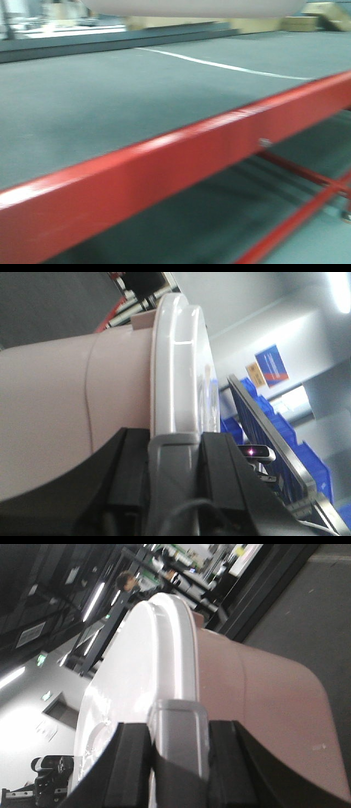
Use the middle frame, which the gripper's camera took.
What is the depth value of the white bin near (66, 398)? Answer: Its depth is about 12.9 centimetres.
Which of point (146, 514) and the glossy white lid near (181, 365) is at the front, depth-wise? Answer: Pretty sure it's point (146, 514).
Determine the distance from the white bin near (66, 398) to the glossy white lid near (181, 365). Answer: ~5.9 centimetres
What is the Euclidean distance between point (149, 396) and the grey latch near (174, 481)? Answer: Best guess: 4.1 centimetres.
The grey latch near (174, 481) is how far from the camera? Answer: 9.2 centimetres or so.
